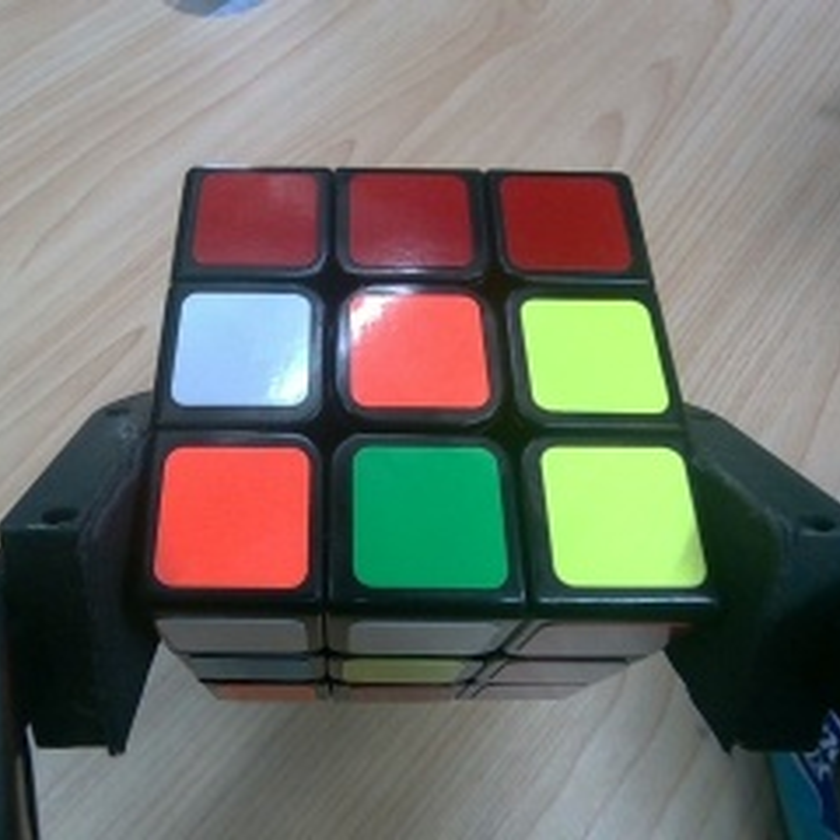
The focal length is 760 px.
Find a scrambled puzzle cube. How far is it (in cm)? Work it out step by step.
Location: (421, 397)
Edges: (155, 434), (684, 434)
Apparent size = 684 - 155 = 529 px
Physical size ≈ 5.9 cm
Distance = focal length · physical size / apparent size = 760 · 5.9 / 529 = 8.5 cm
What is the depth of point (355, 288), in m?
0.092
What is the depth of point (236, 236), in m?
0.095
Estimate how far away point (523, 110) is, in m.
0.262
